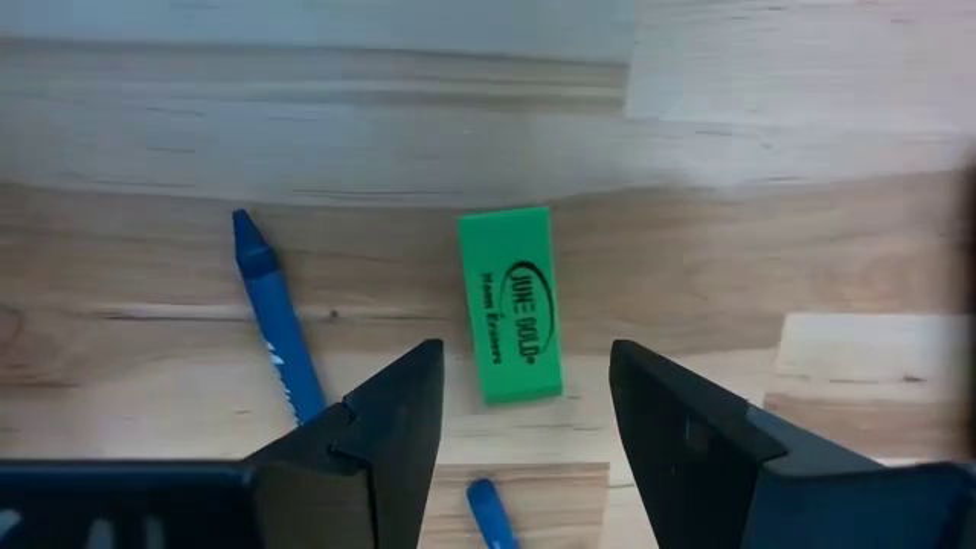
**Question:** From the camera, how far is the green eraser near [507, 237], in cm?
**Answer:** 10.6 centimetres

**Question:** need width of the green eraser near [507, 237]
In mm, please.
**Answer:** 19 millimetres

